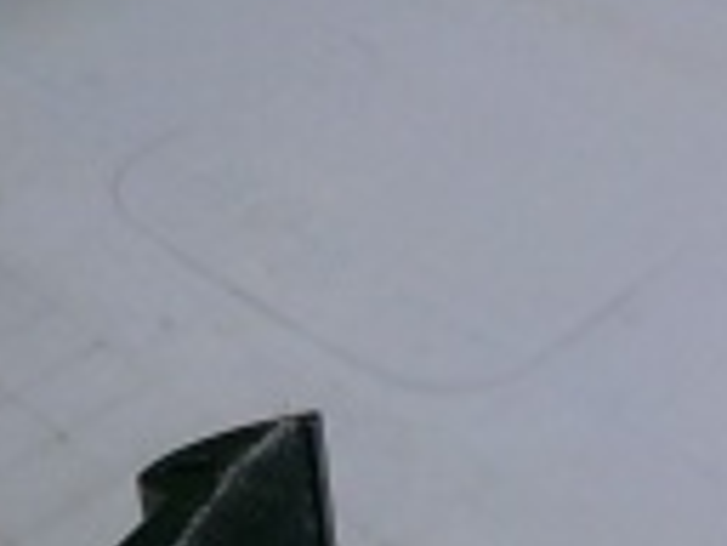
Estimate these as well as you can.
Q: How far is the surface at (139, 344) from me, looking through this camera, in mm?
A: 315 mm.
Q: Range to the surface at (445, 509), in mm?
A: 261 mm.
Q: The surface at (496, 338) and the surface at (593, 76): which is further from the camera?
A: The surface at (593, 76).
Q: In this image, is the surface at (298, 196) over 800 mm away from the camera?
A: No.
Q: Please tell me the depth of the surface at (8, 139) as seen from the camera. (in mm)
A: 393 mm.
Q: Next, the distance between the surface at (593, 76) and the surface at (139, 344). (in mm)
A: 166 mm.
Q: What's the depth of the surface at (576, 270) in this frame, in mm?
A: 318 mm.
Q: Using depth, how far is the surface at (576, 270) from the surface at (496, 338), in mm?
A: 32 mm.
